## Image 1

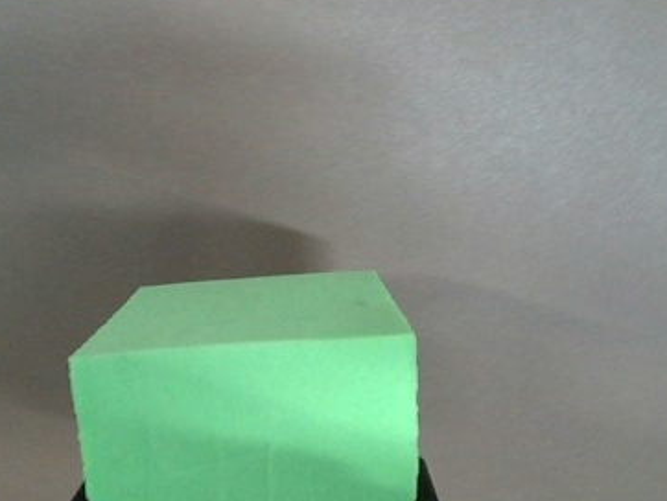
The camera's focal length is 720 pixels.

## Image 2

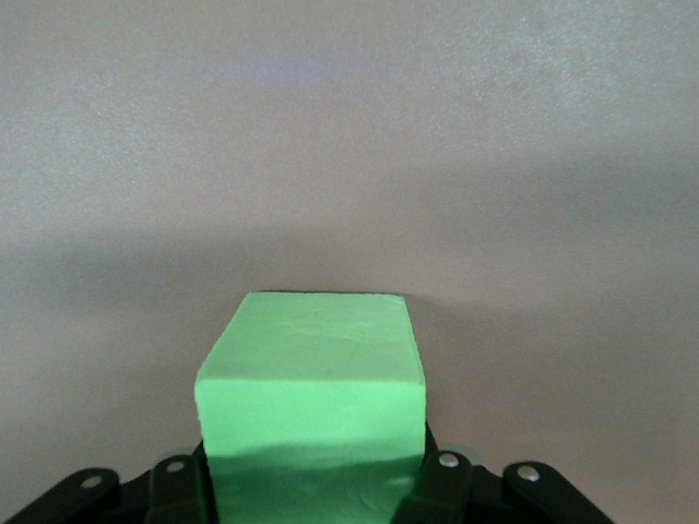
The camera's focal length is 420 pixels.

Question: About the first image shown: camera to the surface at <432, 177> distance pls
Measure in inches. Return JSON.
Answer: {"answer_in": 8.5}

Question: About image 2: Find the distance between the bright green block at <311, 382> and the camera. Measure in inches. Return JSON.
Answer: {"answer_in": 4.1}

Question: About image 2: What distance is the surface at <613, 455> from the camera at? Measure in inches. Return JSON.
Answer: {"answer_in": 7.2}

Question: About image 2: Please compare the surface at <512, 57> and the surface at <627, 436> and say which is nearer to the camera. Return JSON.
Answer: {"answer": "surface at <512, 57>"}

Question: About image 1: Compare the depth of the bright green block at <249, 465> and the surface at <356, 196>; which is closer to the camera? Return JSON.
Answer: {"answer": "bright green block at <249, 465>"}

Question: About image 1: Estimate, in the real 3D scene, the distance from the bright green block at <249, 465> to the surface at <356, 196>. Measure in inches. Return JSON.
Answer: {"answer_in": 4.4}

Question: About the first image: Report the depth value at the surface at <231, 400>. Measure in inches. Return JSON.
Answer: {"answer_in": 4.7}

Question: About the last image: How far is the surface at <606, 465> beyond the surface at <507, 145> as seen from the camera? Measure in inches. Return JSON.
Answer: {"answer_in": 1.2}

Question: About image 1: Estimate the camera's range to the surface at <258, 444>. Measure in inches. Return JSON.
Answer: {"answer_in": 4.7}

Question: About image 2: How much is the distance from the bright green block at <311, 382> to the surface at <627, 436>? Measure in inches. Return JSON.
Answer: {"answer_in": 6.2}

